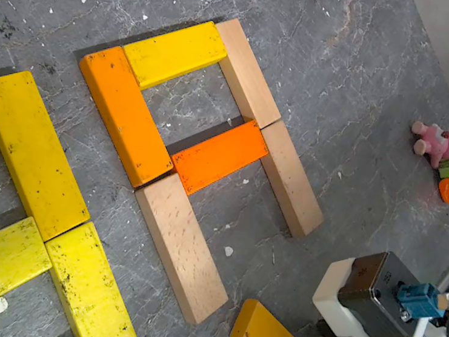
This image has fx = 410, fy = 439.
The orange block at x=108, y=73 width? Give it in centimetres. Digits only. 3.1
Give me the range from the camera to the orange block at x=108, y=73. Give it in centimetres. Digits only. 26.9
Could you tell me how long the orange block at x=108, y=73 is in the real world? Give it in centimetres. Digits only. 8.7
